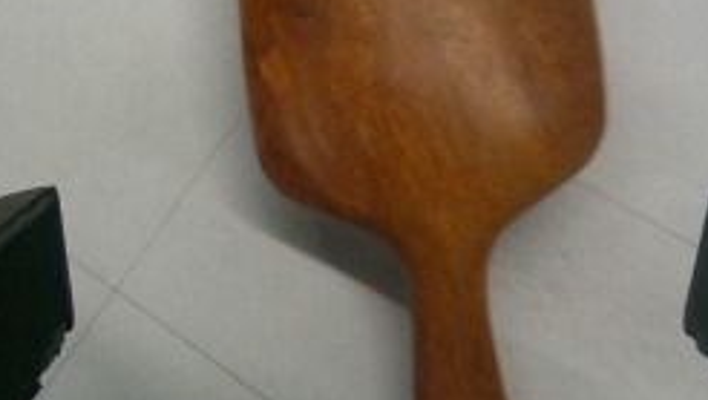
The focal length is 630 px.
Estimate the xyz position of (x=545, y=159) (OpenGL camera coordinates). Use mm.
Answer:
(42, 9, -140)

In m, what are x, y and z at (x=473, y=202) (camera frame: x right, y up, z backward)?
(0.026, 0.000, -0.137)

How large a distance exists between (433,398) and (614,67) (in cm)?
10.9

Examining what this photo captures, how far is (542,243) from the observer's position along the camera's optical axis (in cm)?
17.0

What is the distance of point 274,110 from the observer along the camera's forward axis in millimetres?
141

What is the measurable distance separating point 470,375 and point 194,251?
0.267 feet

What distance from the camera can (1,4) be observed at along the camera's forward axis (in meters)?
0.193

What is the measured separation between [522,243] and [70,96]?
0.139 metres

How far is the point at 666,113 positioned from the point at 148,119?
14.8 centimetres

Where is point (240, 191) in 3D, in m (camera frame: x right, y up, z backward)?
(-0.032, 0.003, -0.176)

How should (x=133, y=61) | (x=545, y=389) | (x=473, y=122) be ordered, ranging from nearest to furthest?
(x=473, y=122), (x=545, y=389), (x=133, y=61)

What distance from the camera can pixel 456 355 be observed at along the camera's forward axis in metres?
0.136

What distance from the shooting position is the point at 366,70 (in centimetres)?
13.6

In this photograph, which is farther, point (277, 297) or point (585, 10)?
point (277, 297)

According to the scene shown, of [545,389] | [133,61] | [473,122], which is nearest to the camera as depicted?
[473,122]

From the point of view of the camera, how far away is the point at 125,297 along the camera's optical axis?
16.9cm

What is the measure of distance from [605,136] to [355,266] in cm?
7.8

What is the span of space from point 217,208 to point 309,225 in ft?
0.087

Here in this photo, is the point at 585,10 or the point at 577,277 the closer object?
the point at 585,10

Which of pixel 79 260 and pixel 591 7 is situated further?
pixel 79 260

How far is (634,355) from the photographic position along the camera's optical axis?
0.163m

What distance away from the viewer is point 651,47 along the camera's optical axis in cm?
18.2

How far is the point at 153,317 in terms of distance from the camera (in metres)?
0.168
